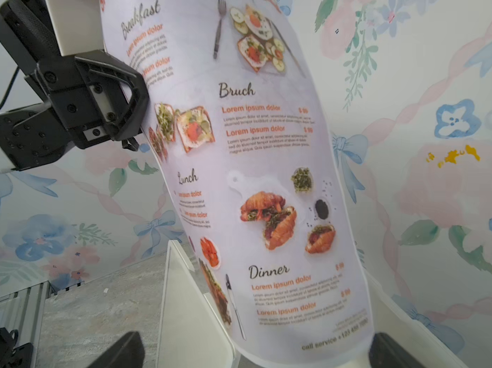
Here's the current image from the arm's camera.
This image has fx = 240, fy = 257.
- For alignment with the menus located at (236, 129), how should the TCP move across and up or down in its own frame? Measure in cm. Roughly is fine. Count right and up as positive.
= [-2, 6]
- How far forward until the jaws are level with the menus? Measure in cm. Roughly is fine.
= 9
